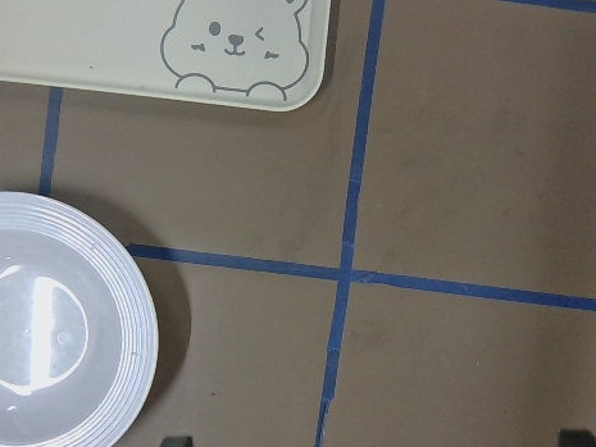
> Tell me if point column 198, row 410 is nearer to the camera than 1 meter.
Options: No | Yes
Yes
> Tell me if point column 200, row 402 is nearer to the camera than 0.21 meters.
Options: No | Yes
No
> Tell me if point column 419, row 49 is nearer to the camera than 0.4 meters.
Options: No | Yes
No
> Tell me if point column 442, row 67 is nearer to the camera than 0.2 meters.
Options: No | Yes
No
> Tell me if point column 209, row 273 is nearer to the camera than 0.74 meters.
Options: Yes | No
Yes
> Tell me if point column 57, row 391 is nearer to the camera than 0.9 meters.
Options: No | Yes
Yes
